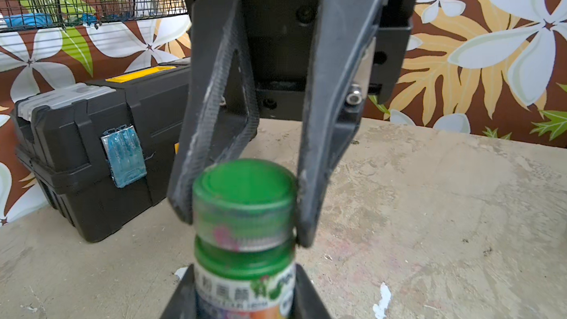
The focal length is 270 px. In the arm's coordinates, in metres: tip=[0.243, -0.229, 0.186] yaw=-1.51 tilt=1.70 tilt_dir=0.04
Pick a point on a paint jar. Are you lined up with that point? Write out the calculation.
Paint jar: pixel (241, 301)
Going straight down, the gripper lands at: (248, 280)
Error right in the image ≈ 0.000 m
Error up in the image ≈ -0.022 m
Image right, in the arm's axes = (cos(yaw), sin(yaw)) = (cos(-1.51), sin(-1.51)) = (0.061, -0.998)
Image up, in the arm's axes = (-sin(yaw), cos(yaw)) = (0.998, 0.061)
Move = error right × image right + error up × image up = 0.000 × (0.061, -0.998) + (-0.022) × (0.998, 0.061) = (-0.022, -0.001) m
Goal = tip + move = (0.243, -0.229) + (-0.022, -0.001) = (0.221, -0.230) m
Distance to move = √((-0.022)² + (-0.001)²) = 0.022 m
Lined up (within 0.02 m)? 0.022 ≥ 0.02, so no
